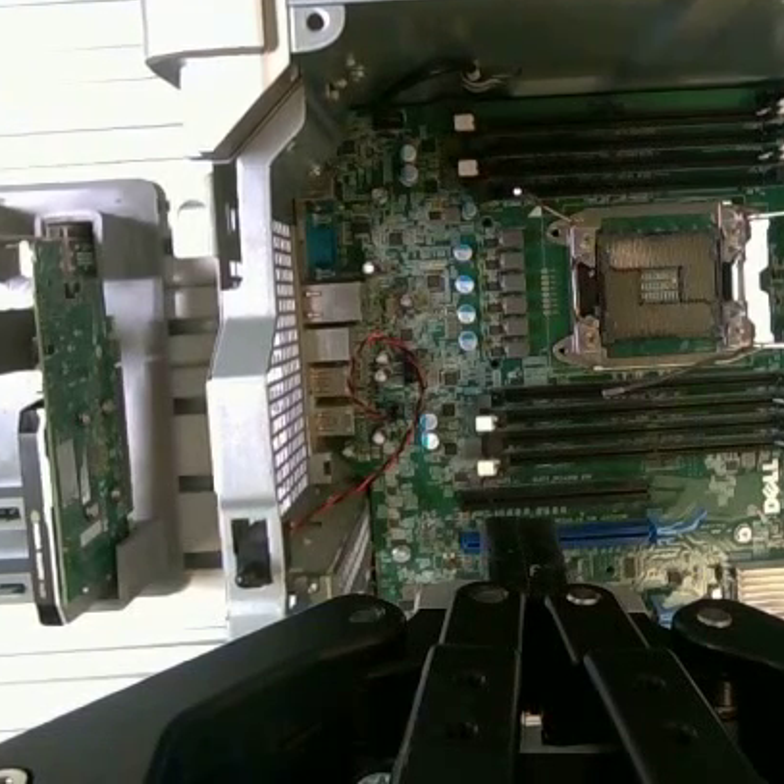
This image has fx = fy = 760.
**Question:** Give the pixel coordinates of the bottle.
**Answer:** I can't tell, because I don't see any bottle.

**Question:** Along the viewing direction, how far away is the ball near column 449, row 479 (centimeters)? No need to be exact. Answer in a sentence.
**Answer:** I can't see the ball here.

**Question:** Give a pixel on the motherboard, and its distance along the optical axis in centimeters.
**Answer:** column 655, row 440, 36 cm

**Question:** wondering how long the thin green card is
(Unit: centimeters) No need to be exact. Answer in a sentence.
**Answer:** The object referred to as the thin green card is roughly 16 cm long.

